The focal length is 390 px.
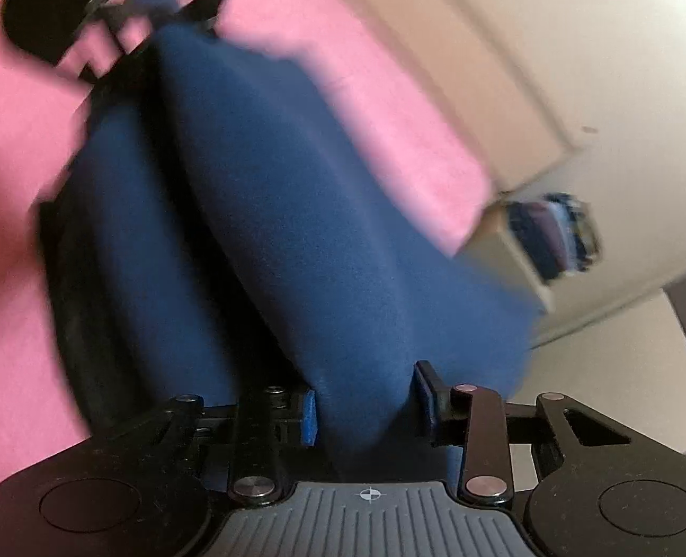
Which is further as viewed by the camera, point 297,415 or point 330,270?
point 330,270

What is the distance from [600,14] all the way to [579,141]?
0.546m

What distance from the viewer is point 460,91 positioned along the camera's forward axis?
137.5 cm

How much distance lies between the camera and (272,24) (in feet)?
2.668

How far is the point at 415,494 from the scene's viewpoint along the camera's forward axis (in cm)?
5.6

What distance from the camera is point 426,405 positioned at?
0.110 m

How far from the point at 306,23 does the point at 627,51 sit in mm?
1187

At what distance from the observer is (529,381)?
1.579 metres

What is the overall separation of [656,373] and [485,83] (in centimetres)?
126.9

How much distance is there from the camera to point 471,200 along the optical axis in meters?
1.211

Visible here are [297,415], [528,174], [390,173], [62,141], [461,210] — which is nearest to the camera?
[297,415]

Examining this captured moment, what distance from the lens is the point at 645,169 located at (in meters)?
1.200

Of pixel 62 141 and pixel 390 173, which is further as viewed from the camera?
pixel 390 173

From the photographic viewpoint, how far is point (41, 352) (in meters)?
0.267

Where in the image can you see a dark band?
(60, 308)

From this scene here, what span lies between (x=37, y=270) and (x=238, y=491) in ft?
1.174

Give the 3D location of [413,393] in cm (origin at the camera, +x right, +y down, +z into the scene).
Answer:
(2.2, 3.6, 12.1)

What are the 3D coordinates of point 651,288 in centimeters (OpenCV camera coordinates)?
(137.2, 5.1, 138.2)
